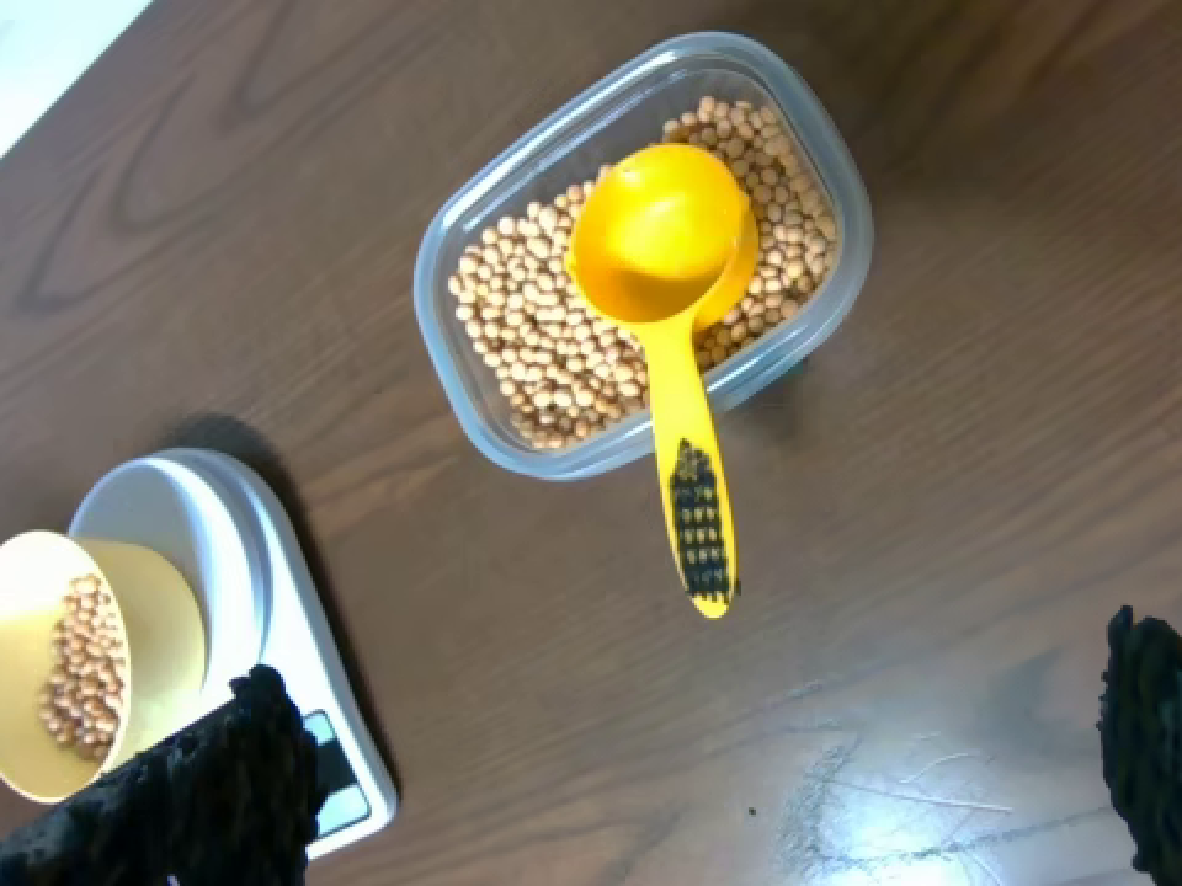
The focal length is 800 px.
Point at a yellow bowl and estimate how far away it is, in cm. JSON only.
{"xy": [30, 569], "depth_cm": 37.7}
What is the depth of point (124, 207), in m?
0.471
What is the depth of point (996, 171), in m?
0.298
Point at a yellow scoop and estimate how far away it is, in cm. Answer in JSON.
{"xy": [666, 244], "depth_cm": 28.4}
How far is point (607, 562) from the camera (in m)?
0.348
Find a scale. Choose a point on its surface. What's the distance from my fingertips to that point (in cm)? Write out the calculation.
Where the fingertips would meet: pixel (675, 731), depth ≈ 9.5 cm
Scale: pixel (183, 503), depth ≈ 38.7 cm
Ahead = object depth − fingertip depth = 38.7 − 9.5 = 29.2 cm
Right of the fingertips ≈ -24.0 cm
Down from the fingertips ≈ -0.3 cm
Straight-line distance = √(ahead² + right² + down²) = √(29.2² + (-24.0)² + (-0.3)²) = 37.8 cm
